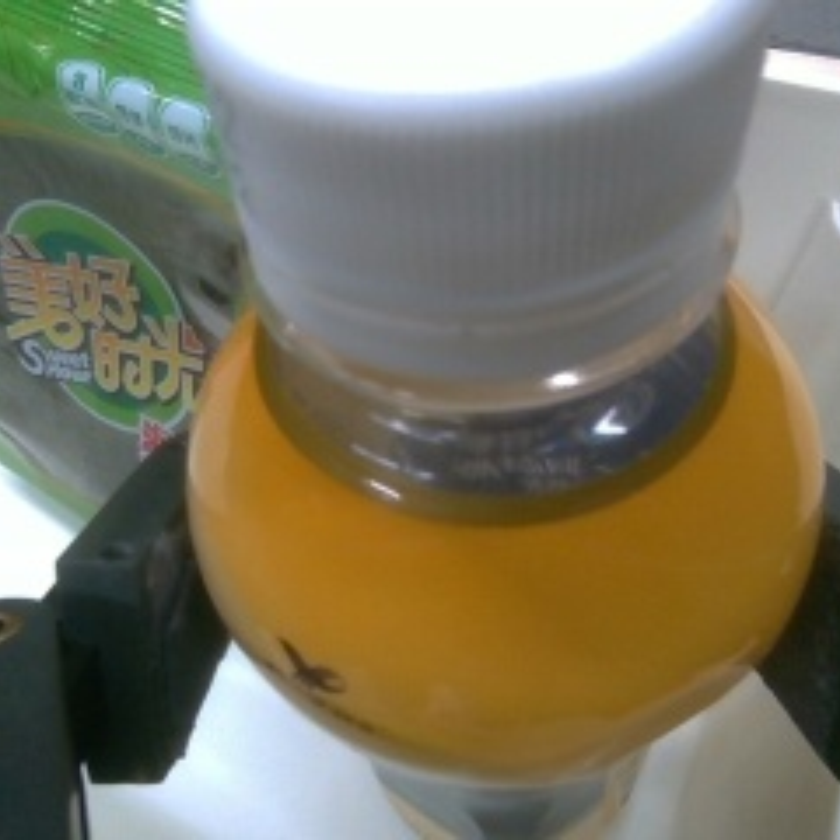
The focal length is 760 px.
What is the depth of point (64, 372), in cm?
16.5
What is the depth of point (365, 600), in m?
0.06
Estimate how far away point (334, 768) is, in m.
0.17
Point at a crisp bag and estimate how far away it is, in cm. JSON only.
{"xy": [29, 103], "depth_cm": 11.8}
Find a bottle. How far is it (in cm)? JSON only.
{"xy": [509, 467], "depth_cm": 6.1}
